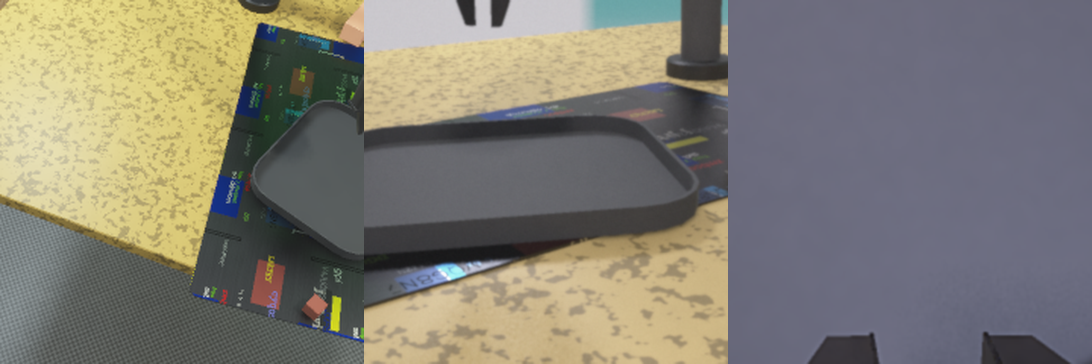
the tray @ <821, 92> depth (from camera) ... 9 inches.
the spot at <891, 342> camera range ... 10 inches.
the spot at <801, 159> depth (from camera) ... 9 inches.
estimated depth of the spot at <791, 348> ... 10 inches.
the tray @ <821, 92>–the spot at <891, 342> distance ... 3 inches.
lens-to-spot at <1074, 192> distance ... 10 inches.
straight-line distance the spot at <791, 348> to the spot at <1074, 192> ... 4 inches.
